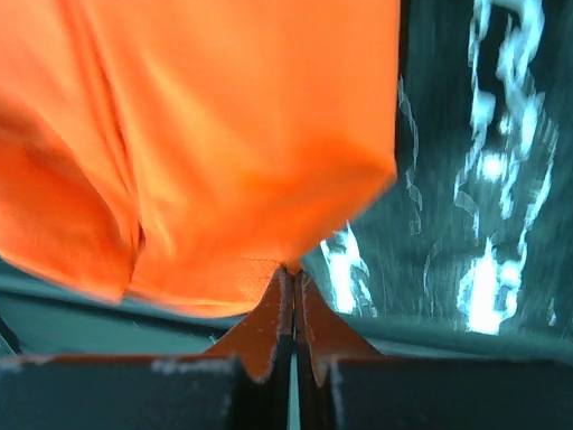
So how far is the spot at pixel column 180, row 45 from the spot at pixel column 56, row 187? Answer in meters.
Close to 0.096 meters.
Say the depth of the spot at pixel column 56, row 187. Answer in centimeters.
It's roughly 20.6 centimeters from the lens.
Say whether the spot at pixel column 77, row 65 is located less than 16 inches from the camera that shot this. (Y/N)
Y
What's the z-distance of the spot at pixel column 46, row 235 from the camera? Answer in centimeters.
About 20.7 centimeters.
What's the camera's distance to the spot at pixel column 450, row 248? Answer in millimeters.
Estimated at 177 millimeters.
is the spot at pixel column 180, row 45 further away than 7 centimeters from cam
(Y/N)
Y
